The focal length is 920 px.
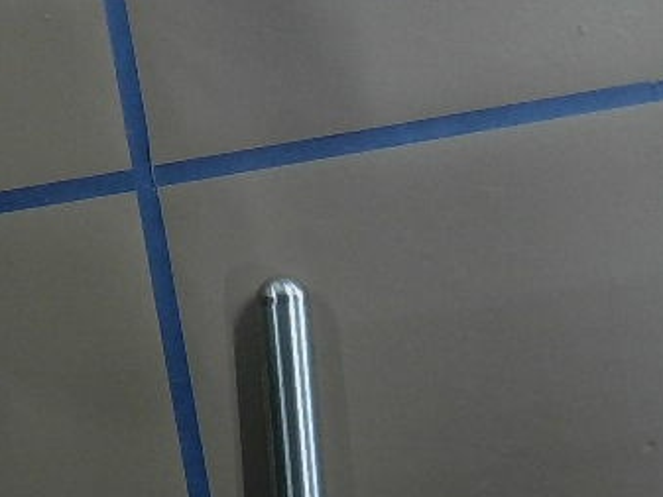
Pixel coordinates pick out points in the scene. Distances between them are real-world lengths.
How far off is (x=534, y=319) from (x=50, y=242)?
0.221 metres

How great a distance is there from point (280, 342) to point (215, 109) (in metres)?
0.109

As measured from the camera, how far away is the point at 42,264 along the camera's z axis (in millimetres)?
402

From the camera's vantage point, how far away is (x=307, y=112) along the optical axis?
41.3 cm

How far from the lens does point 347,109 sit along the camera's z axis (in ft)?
1.362

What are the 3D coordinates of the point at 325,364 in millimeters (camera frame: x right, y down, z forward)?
(-3, 53, 414)

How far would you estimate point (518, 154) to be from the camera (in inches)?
16.62

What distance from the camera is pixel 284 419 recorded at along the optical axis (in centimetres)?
39.8

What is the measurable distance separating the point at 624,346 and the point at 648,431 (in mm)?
40

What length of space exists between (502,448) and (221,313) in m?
0.141

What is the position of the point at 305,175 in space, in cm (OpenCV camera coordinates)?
(-1.2, -3.3, 41.3)

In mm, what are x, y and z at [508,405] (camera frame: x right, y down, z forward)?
(80, 71, 421)

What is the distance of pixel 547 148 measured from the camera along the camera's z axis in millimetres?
423

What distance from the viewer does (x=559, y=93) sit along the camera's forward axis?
424 mm

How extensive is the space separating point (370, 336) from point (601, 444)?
11.5cm

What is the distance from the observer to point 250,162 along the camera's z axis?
0.411 metres

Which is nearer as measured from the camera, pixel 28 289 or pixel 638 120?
pixel 28 289

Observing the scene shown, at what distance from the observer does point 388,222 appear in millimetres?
417

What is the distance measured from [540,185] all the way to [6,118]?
0.242 meters
